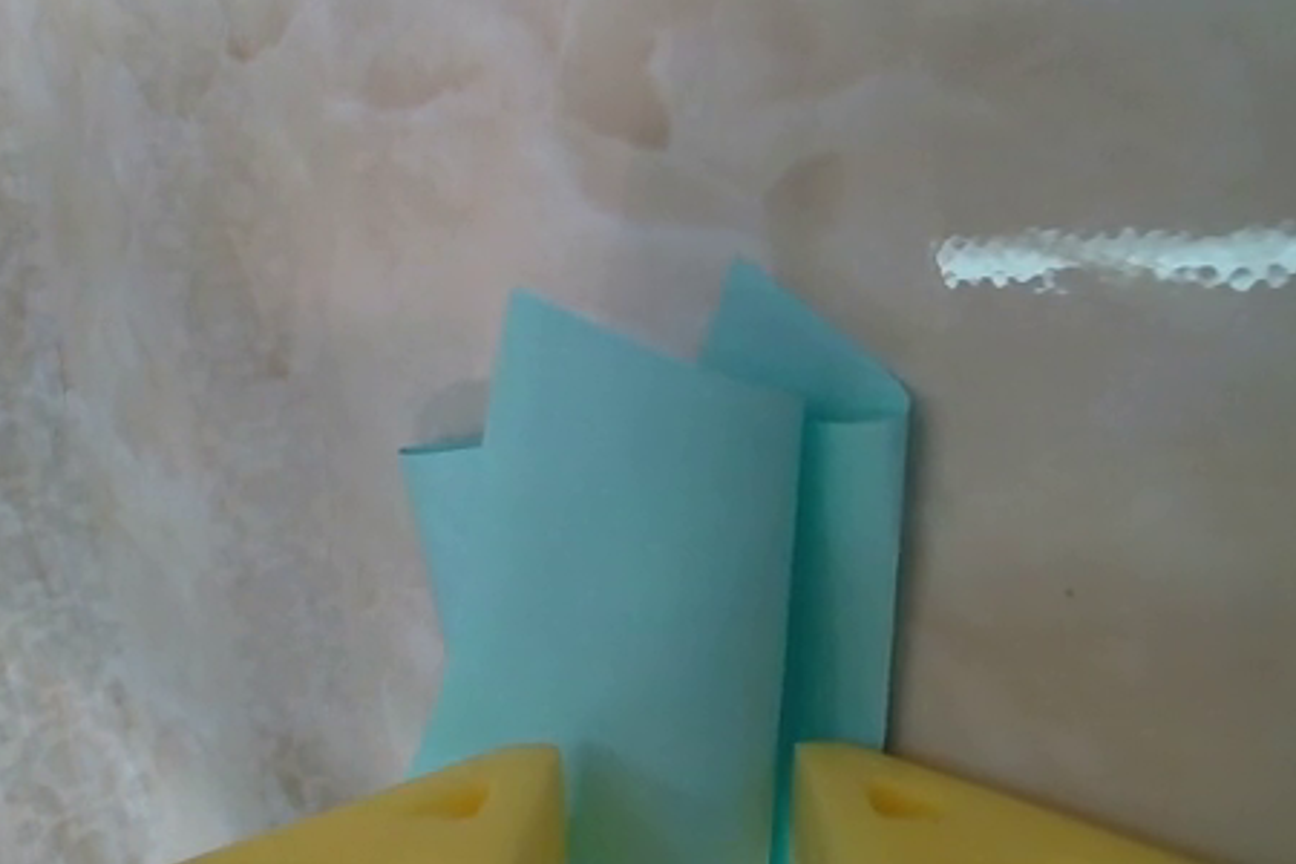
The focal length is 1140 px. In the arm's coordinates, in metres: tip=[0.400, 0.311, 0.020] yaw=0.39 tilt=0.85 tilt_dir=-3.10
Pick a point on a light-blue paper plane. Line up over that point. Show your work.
Light-blue paper plane: at (646, 531)
Where the gripper would land: (682, 797)
Error right in the picture: about -0.002 m
Error up in the picture: about 0.024 m
Picture right, in the arm's axes = (cos(yaw), sin(yaw)) = (cos(0.39), sin(0.39)) = (0.925, 0.380)
Picture up, in the arm's axes = (-sin(yaw), cos(yaw)) = (-0.380, 0.925)
Move = error right * picture right + error up * picture up = -0.002 * (0.925, 0.380) + 0.024 * (-0.380, 0.925) = (-0.011, 0.021) m
New position = tip + move = (0.400, 0.311) + (-0.011, 0.021) = (0.389, 0.332) m
Length of the move = sqrt((-0.011)^2 + 0.021^2) = 0.024 m
Lined up to begin with (within 0.02 m)? 0.024 >= 0.02, so no
